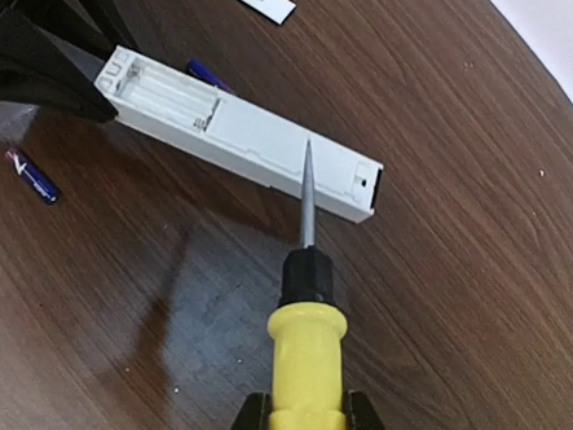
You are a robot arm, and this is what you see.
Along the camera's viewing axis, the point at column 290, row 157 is 207 mm out.
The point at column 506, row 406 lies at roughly 314 mm from the camera.
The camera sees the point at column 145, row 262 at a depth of 254 mm.
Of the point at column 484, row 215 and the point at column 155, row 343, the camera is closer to the point at column 155, row 343.
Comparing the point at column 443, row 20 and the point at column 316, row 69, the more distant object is the point at column 443, row 20.
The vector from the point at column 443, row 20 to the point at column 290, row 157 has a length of 325 mm.
